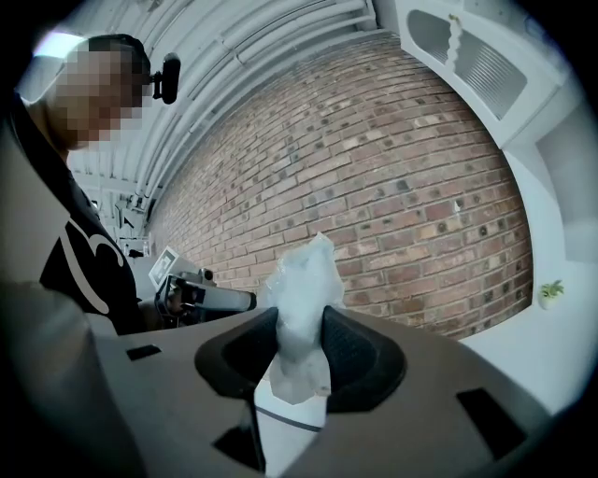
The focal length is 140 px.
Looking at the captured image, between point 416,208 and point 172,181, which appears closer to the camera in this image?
point 416,208

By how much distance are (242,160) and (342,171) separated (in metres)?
0.625

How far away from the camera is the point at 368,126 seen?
18.06 inches

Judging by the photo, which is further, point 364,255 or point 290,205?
point 290,205

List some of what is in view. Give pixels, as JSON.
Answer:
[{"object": "white ribbed ceiling", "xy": [234, 66]}]

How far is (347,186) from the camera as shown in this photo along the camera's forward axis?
0.502 metres

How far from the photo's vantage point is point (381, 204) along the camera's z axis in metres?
0.446

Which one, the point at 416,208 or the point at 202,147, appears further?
the point at 202,147

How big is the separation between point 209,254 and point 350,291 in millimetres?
913

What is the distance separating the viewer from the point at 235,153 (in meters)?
0.812

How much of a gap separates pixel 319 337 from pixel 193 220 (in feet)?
4.329

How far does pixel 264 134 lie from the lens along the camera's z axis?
0.704m

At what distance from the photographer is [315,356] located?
9.1cm

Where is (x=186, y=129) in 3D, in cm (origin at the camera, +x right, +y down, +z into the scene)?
(-116.6, -112.6, 100.1)

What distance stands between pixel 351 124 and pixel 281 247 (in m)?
0.625

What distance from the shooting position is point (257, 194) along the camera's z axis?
0.699m

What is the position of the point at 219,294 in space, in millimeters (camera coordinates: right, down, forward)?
(-103, 72, 159)

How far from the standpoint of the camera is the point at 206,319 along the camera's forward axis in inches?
6.41
